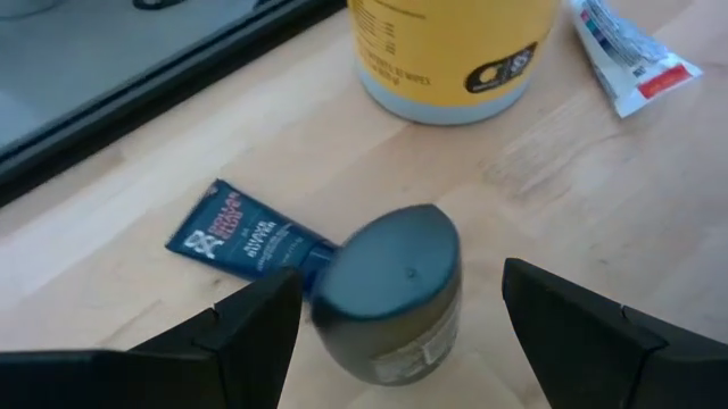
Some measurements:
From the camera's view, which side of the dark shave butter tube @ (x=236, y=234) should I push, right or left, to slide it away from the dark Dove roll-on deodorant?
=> right
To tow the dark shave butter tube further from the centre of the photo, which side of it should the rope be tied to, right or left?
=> left
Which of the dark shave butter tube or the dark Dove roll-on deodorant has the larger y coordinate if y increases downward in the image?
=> the dark Dove roll-on deodorant
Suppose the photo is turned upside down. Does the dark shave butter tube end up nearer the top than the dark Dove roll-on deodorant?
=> no
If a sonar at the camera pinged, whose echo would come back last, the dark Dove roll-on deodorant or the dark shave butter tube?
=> the dark shave butter tube
